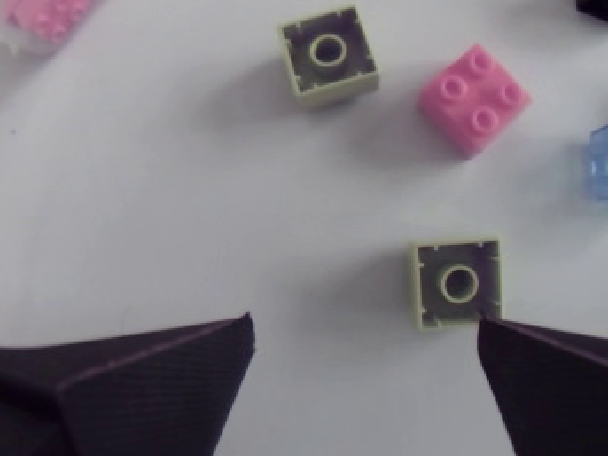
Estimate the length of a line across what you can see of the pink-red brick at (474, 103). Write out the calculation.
Physical span ≈ 3.1 cm
Edges: (442, 70), (502, 131)
Span in pixels = √((502 - 442)² + (131 - 70)²) = 86 px
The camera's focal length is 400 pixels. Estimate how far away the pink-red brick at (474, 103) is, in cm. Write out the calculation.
Distance from the camera = focal length × physical span / span in pixels = 400 × 3.1 / 86 = 14.4 cm
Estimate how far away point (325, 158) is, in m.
0.159
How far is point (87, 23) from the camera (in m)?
0.160
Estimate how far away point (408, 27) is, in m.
0.160
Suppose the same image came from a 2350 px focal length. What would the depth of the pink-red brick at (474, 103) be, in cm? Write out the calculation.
Distance from the camera = focal length × physical span / span in pixels = 2350 × 3.1 / 86 = 84.7 cm
